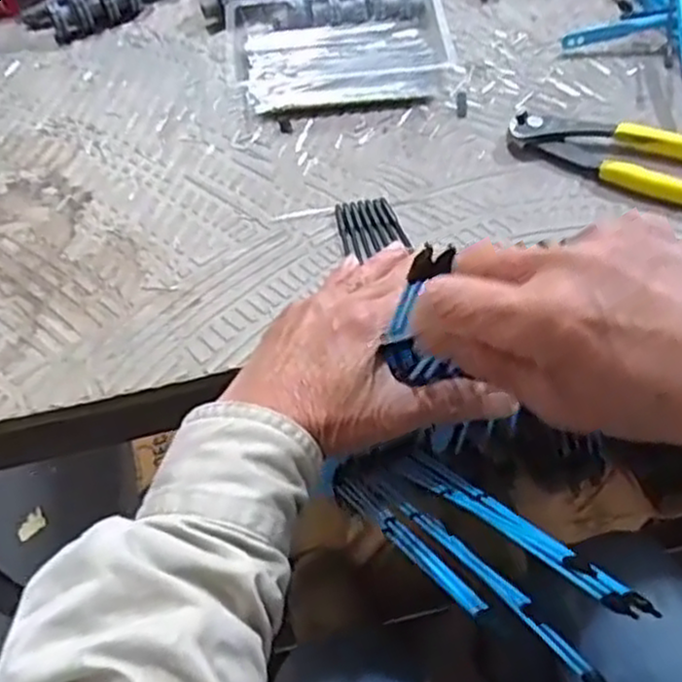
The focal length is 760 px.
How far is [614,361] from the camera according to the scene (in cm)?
23.1

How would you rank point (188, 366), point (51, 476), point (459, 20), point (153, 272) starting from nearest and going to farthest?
point (188, 366), point (153, 272), point (459, 20), point (51, 476)

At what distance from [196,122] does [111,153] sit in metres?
0.058

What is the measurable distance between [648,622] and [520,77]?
377mm

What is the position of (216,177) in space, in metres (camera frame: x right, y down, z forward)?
(-0.077, -0.101, 0.479)

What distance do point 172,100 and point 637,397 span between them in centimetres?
39.6

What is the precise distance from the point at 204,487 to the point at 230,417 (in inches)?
1.41

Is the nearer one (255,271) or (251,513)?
(251,513)

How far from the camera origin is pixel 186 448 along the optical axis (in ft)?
1.037

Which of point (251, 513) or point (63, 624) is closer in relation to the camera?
point (63, 624)

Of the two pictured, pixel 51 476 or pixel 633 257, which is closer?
pixel 633 257

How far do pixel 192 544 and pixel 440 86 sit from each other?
0.359m

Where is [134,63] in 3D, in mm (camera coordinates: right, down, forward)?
(-144, -194, 549)

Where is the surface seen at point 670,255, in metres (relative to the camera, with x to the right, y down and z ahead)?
(0.110, -0.029, 0.251)

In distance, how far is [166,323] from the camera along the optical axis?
412mm

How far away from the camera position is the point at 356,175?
47.1cm

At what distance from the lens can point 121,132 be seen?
1.664 feet

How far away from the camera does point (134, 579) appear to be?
25.4 centimetres

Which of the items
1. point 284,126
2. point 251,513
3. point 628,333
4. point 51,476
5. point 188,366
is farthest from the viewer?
point 51,476

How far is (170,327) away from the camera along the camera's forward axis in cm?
41.1

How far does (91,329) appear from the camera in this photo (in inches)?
16.33

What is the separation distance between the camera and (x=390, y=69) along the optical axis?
0.521 meters

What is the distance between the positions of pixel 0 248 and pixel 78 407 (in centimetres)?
12.6
